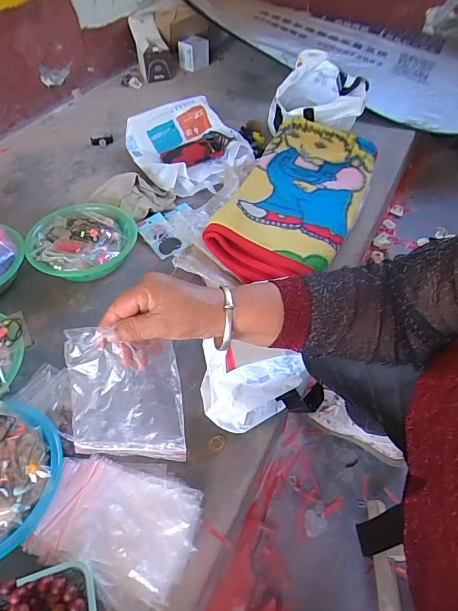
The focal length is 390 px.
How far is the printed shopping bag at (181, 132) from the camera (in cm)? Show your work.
Endpoints: (149, 109), (214, 193)
Physical size ≈ 30.9 cm
Size in pixels = √((214 − 149)² + (193 − 109)²) = 106 px
Depth = focal length × physical size ÷ size in pixels = 390 × 30.9 ÷ 106 = 113.7 cm
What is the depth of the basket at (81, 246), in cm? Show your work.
Endpoints: (24, 239), (137, 239)
Physical size ≈ 25.8 cm
Size in pixels = 137 − 24 = 113 px
Depth = focal length × physical size ÷ size in pixels = 390 × 25.8 ÷ 113 = 89.0 cm
